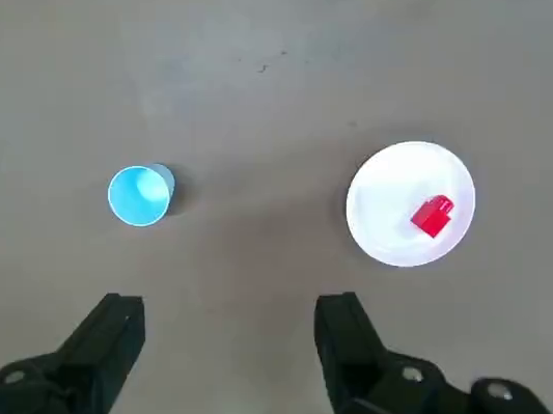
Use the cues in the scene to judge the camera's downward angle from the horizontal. 74 degrees
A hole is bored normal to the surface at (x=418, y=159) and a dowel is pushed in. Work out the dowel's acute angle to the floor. 84 degrees
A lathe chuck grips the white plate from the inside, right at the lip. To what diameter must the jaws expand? 170 millimeters
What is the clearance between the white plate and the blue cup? 238 millimeters
